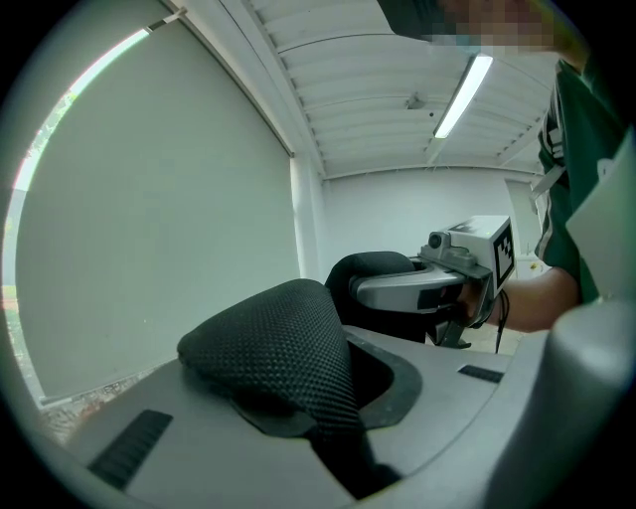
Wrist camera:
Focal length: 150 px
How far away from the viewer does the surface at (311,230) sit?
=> 1.81 metres.
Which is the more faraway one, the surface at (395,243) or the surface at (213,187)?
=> The surface at (395,243).
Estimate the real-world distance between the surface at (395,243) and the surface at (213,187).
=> 2.84 metres.
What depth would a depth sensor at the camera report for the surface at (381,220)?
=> 2.76 metres.
